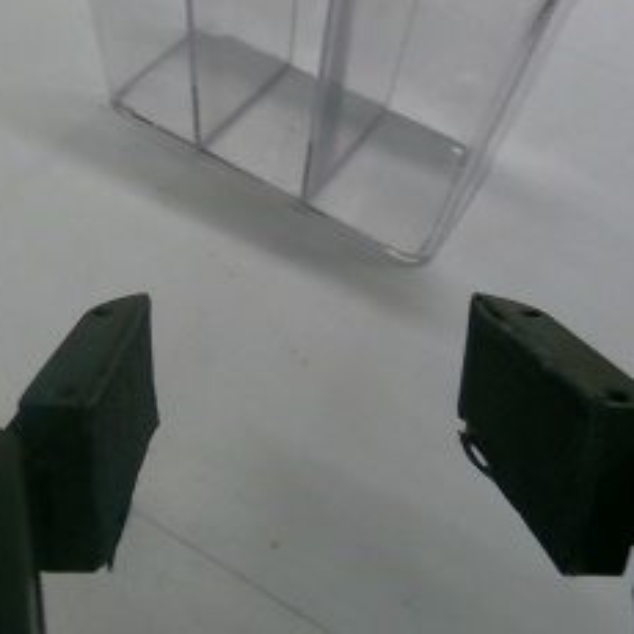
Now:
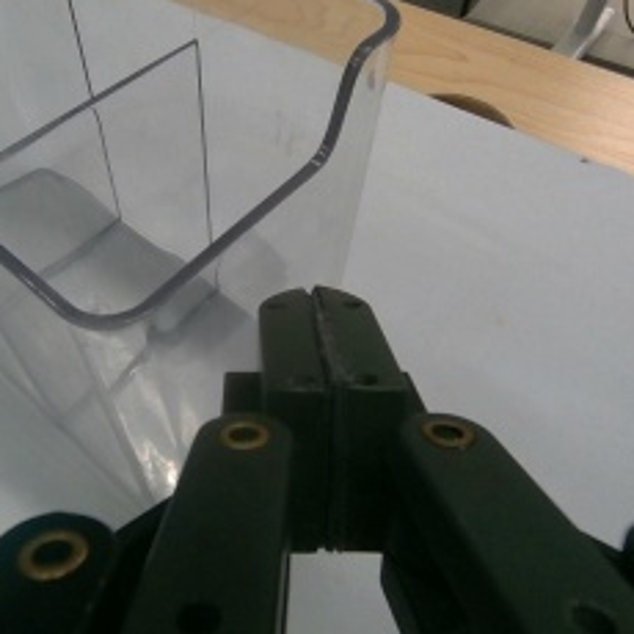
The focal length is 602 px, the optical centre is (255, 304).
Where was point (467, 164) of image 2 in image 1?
out of view
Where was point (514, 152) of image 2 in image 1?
out of view
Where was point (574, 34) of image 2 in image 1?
out of view
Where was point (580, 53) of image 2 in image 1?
out of view
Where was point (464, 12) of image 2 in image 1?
out of view
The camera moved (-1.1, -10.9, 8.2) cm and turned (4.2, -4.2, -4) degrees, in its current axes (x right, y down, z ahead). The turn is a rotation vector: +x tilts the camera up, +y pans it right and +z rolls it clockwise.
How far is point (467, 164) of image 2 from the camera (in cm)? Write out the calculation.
Same point in image 1: out of view, so can't triangulate
Estimated depth ~ 21.7 cm
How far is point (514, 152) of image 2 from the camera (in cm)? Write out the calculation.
Same point in image 1: out of view, so can't triangulate
Estimated depth ~ 22.0 cm
